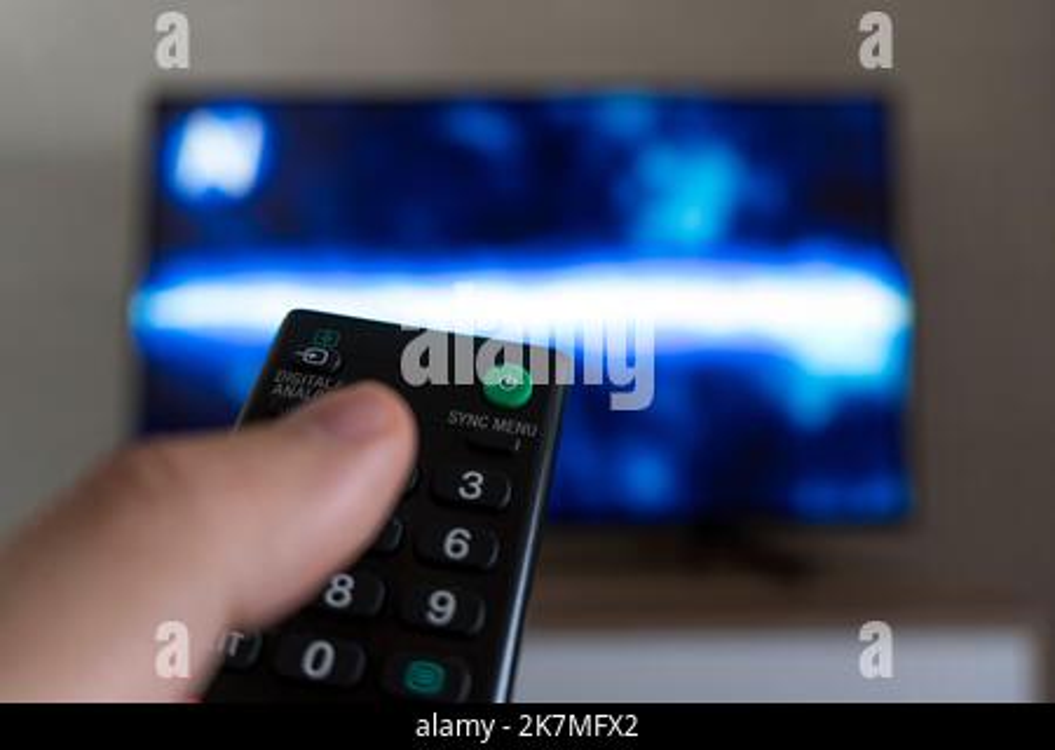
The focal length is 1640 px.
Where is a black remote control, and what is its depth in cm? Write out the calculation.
Location: (432, 530)
Opposite edges: (371, 699), (460, 338)
Size in pixels = sqrt((460 - 371)^2 + (699 - 338)^2) = 372 px
True size: about 5.8 cm
Depth = focal length * true size / size in pixels = 1640 * 5.8 / 372 = 25.6 cm
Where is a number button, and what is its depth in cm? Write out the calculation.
Location: (320, 659)
Opposite edges: (277, 655), (364, 666)
Size in pixels = sqrt((364 - 277)^2 + (666 - 655)^2) = 88 px
True size: about 1.3 cm
Depth = focal length * true size / size in pixels = 1640 * 1.3 / 88 = 24.2 cm
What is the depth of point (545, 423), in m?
0.268
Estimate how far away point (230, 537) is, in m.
0.202
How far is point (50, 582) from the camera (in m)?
0.193
